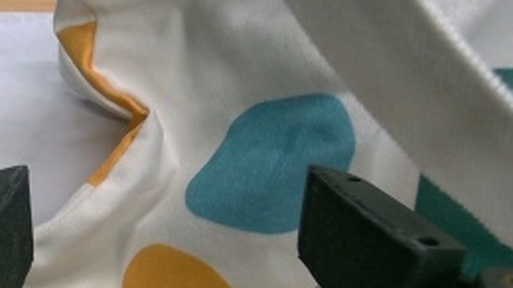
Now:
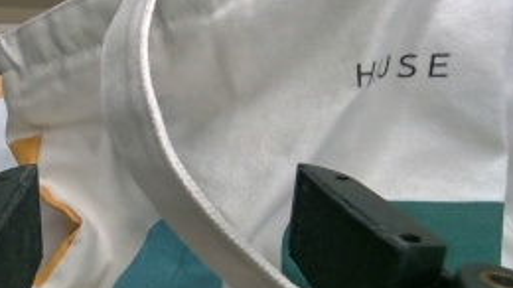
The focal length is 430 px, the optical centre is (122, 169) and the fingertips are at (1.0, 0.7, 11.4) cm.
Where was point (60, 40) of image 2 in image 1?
out of view
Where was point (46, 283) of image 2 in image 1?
[105, 181]
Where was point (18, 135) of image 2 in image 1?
[69, 22]
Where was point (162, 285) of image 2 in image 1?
[262, 175]
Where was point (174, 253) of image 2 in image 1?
[275, 140]
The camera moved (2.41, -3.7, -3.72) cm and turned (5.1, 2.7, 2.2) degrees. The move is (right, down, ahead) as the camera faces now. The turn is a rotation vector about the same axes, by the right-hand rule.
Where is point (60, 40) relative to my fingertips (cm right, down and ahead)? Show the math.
Same point in image 1: out of view, so can't triangulate
Depth by eye ≈ 21.8 cm
Right of the camera = (x − centre x) × depth ÷ focal length = (60 − 122) × 21.8 ÷ 430 = -3.1 cm
Down from the camera = (y − centre y) × depth ÷ focal length = (40 − 169) × 21.8 ÷ 430 = -6.5 cm
From the fingertips = (right, down, depth) − fingertips = (-3.1, -6.5, 21.8) − (1.0, 0.7, 11.4) = (-4.1, -7.2, 10.4) cm
Would the fingertips close on that exact spot? no
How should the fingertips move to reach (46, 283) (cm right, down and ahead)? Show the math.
Same point in image 1: (105, 181)
Lens distortion: small
With the camera's turn undone = (105, 181) rotated by (-5.1, -2.7, -2.2) degrees = (86, 221)
Shift in y = 221 − 283 = -62 px
Pixels from centre = 221 − 169 = 52 px
Depth = (focal length × move down − pixels from centre × move ahead) ÷ shift = (430 × (-3.7) − 52 × (-3.72)) ÷ (-62) = (-1591 − (-193.44)) ÷ (-62) = -1397.56 ÷ (-62) = 22.5 cm
Right of the camera = (x − centre x) × depth ÷ focal length = (46 − 122) × 22.5 ÷ 430 = -4.0 cm
Down from the camera = (y − centre y) × depth ÷ focal length = (283 − 169) × 22.5 ÷ 430 = 6.0 cm
From the fingertips = (right, down, depth) − fingertips = (-4.0, 6.0, 22.5) − (1.0, 0.7, 11.4) = (-5.0, 5.3, 11.1) cm
Would the fingertips close on that exact spot? no
